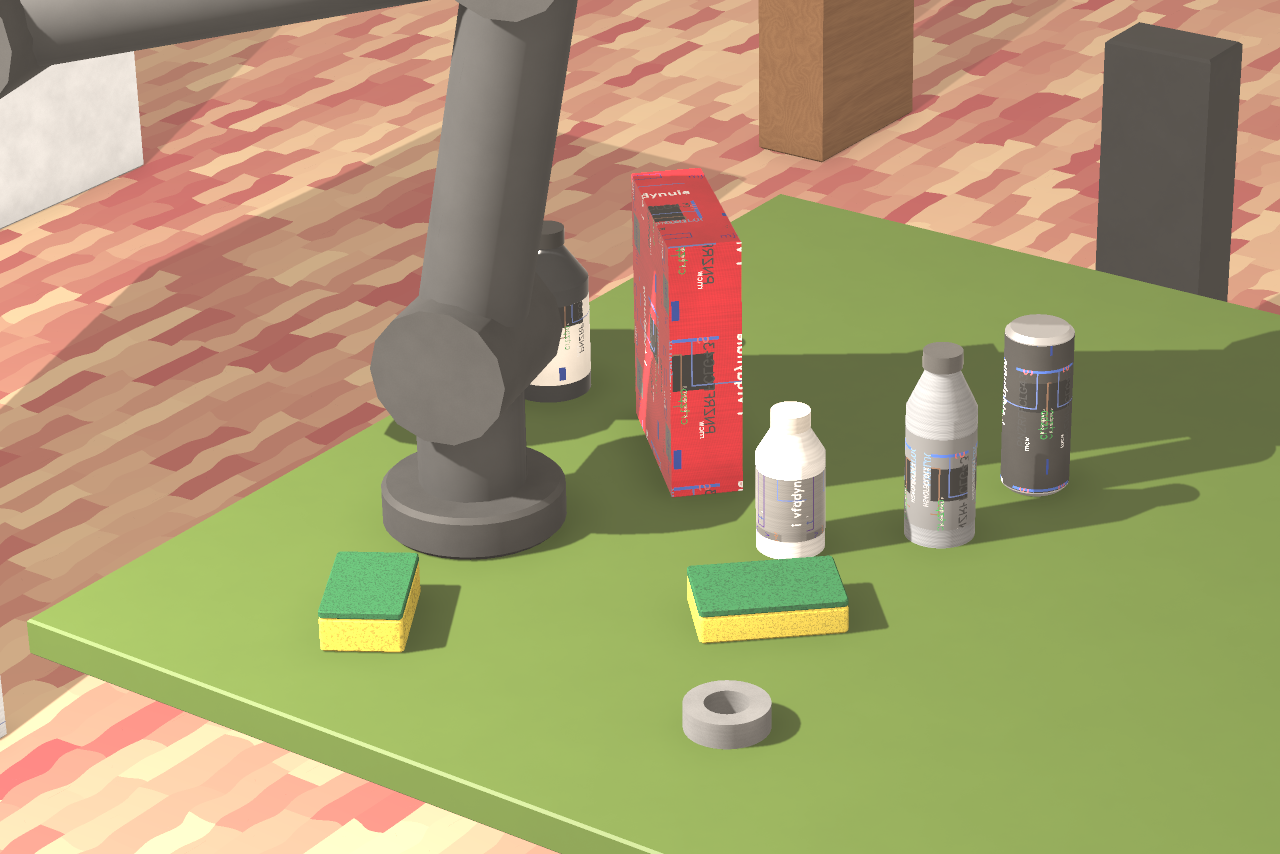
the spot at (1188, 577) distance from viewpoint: 2.56 metres.
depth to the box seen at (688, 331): 2.63 metres.
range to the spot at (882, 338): 2.95 metres.
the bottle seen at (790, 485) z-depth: 2.57 metres.
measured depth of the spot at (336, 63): 6.07 metres.
